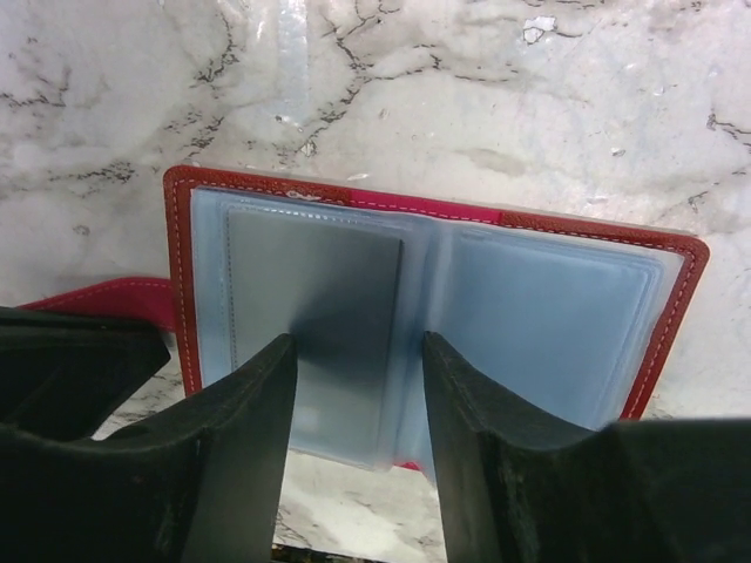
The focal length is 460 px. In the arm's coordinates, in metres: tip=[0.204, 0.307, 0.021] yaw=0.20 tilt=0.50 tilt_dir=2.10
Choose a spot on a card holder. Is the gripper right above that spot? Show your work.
Card holder: pixel (554, 313)
Where the gripper would land: (359, 345)
Offset right in the picture ≈ 0.058 m
Offset up in the picture ≈ 0.015 m
Picture right, in the arm's axes = (cos(yaw), sin(yaw)) = (cos(0.20), sin(0.20)) = (0.980, 0.199)
Picture up, in the arm's axes = (-sin(yaw), cos(yaw)) = (-0.199, 0.980)
Move = offset right × picture right + offset up × picture up = 0.058 × (0.980, 0.199) + 0.015 × (-0.199, 0.980) = (0.054, 0.026) m
New position = tip + move = (0.204, 0.307) + (0.054, 0.026) = (0.258, 0.333) m
Distance to move = √(0.054² + 0.026²) = 0.060 m
Lined up (within 0.02 m)? 0.060 ≥ 0.02, so no
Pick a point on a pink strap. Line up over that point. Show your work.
Pink strap: pixel (126, 298)
Where the gripper would land: (359, 345)
Offset right in the picture ≈ -0.085 m
Offset up in the picture ≈ 0.009 m
Picture right, in the arm's axes = (cos(yaw), sin(yaw)) = (cos(0.20), sin(0.20)) = (0.980, 0.199)
Picture up, in the arm's axes = (-sin(yaw), cos(yaw)) = (-0.199, 0.980)
Move = offset right × picture right + offset up × picture up = -0.085 × (0.980, 0.199) + 0.009 × (-0.199, 0.980) = (-0.085, -0.008) m
New position = tip + move = (0.204, 0.307) + (-0.085, -0.008) = (0.119, 0.299) m
Distance to move = √((-0.085)² + (-0.008)²) = 0.085 m
Already lined up (within 0.02 m)? 0.085 ≥ 0.02, so no
